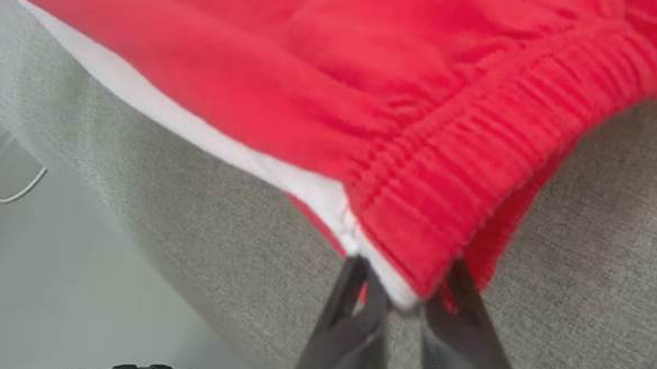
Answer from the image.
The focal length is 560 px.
Range to the spot at 600,265? Measure in centimeters. Just the number.
12.5
Range to the spot at 649,241? Measure in centimeters. Just the number.
11.9
Range to the spot at 116,32? Measure in centimeters. Just the number.
19.8
Range to the spot at 588,299? Measure in centimeters. Just the number.
12.4
Range to the spot at 616,335? Measure in centimeters. Just the number.
11.8
Using depth, how far is the spot at 600,265 from the spot at 649,241? Measure in centimeters. Just the number.
1.2
Could you work out the distance between the spot at 616,335 and the spot at 116,32? Measure in centimeters. Just the number.
17.6
